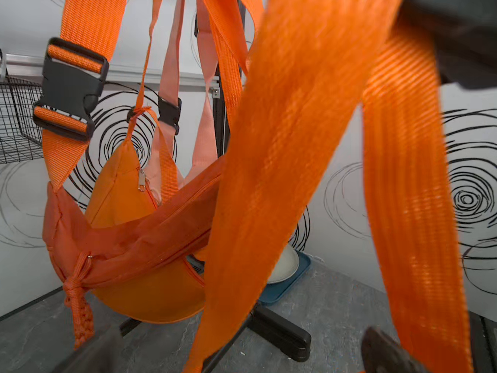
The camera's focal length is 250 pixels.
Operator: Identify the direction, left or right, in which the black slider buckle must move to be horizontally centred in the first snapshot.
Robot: Right
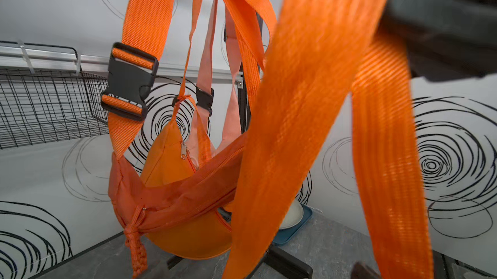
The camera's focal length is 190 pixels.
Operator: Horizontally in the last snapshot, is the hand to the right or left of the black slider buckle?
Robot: Right
